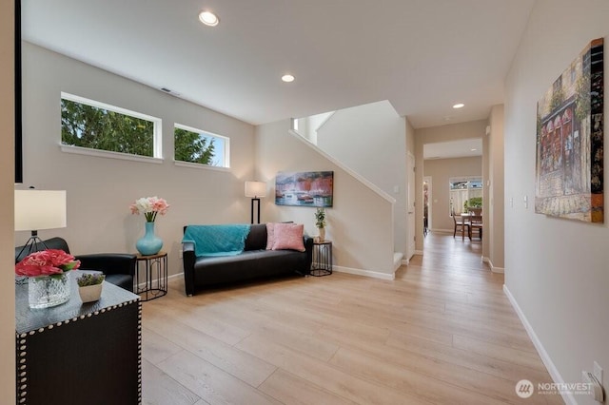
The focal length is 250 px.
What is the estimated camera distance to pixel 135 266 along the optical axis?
2961 mm

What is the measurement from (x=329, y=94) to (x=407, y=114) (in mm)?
1725

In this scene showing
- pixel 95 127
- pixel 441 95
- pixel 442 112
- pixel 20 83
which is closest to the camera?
pixel 20 83

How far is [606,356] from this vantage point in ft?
3.59

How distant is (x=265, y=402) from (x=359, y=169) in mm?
4159

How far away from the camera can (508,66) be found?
9.20 feet

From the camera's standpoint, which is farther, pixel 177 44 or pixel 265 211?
pixel 265 211

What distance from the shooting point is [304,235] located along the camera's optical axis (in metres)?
3.97

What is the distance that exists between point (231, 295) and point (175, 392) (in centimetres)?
156

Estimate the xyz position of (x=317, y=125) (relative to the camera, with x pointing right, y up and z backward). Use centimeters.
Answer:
(30, 182, -588)

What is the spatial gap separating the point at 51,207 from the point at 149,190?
1.65 metres

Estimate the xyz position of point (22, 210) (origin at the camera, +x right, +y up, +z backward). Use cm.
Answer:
(-180, -5, -160)

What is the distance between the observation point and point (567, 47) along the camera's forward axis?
1.48m

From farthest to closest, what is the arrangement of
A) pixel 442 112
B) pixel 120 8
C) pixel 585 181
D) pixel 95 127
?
pixel 442 112, pixel 95 127, pixel 120 8, pixel 585 181

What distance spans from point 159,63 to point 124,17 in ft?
2.27

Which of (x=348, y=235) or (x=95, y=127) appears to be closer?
(x=95, y=127)

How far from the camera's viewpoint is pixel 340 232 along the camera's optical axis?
4.11 m

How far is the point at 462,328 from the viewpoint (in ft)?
7.38

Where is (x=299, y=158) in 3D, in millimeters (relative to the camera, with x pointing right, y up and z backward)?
(-94, 791, -4477)

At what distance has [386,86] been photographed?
3293 mm

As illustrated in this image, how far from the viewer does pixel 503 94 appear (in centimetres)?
341

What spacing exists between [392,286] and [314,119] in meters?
4.16
